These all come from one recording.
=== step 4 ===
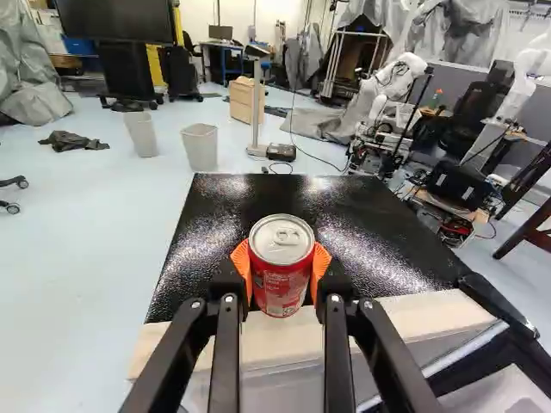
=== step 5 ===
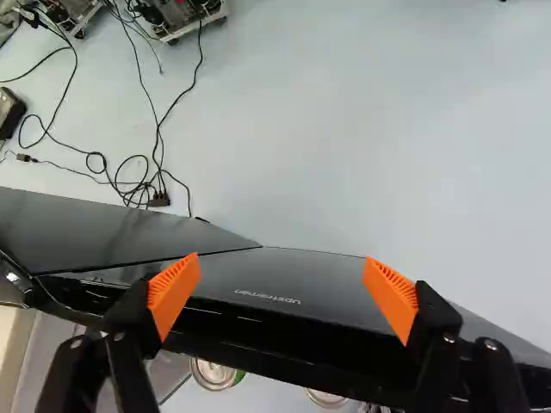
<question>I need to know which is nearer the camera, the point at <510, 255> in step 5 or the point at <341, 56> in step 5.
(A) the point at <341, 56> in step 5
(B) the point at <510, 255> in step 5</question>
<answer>(B) the point at <510, 255> in step 5</answer>
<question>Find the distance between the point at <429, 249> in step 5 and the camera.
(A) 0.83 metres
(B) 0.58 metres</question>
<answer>(A) 0.83 metres</answer>
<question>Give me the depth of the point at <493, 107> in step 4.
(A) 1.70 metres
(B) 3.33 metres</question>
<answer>(A) 1.70 metres</answer>
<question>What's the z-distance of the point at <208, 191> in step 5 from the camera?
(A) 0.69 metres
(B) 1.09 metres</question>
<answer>(B) 1.09 metres</answer>
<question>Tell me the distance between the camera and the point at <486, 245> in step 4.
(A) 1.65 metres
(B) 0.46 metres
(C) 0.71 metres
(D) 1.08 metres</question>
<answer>(A) 1.65 metres</answer>
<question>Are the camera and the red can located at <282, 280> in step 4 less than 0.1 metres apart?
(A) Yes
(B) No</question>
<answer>(B) No</answer>
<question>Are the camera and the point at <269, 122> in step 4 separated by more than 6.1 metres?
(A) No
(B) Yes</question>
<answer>(A) No</answer>
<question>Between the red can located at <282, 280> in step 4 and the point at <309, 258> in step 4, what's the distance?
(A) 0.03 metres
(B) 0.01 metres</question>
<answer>(A) 0.03 metres</answer>
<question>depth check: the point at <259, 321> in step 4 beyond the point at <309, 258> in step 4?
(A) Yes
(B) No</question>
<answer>(A) Yes</answer>
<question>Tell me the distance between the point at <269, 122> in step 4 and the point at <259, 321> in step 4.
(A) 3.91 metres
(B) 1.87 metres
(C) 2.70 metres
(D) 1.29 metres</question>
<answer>(A) 3.91 metres</answer>
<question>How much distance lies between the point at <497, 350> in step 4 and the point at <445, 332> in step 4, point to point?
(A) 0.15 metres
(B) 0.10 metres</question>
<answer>(B) 0.10 metres</answer>
